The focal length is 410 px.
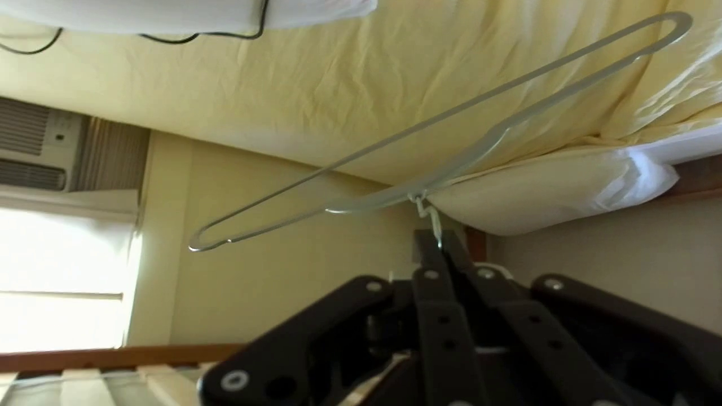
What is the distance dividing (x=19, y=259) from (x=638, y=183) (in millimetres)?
1745

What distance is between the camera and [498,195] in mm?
1391

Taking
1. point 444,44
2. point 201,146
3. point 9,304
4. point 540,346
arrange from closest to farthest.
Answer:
point 540,346 → point 444,44 → point 9,304 → point 201,146

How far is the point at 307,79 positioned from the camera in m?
0.853

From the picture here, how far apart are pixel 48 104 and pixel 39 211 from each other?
0.955 ft

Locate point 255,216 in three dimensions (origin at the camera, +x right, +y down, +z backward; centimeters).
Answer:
(-38.2, 3.6, -145.1)

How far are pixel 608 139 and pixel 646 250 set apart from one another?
65.7cm

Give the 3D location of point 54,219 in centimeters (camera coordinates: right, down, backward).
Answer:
(-83.7, 3.7, -112.1)

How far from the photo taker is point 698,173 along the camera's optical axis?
1329 mm

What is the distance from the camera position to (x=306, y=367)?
3.59 inches

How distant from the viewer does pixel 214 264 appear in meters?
1.356

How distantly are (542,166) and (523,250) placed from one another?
30.47 inches

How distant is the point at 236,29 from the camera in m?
0.464

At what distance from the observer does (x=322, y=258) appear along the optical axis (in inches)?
62.52

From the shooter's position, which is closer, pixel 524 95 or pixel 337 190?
pixel 524 95

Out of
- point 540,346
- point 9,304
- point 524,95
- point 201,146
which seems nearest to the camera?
point 540,346

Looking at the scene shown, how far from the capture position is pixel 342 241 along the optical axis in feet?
5.411

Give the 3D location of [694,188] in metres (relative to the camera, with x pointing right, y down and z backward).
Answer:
(1.064, -0.058, -1.338)

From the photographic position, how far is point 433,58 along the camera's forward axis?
0.764 meters

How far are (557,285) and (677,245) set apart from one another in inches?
65.48

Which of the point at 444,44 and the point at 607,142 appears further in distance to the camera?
the point at 607,142

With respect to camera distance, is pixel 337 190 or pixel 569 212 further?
pixel 337 190

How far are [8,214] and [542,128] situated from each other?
1.381 metres
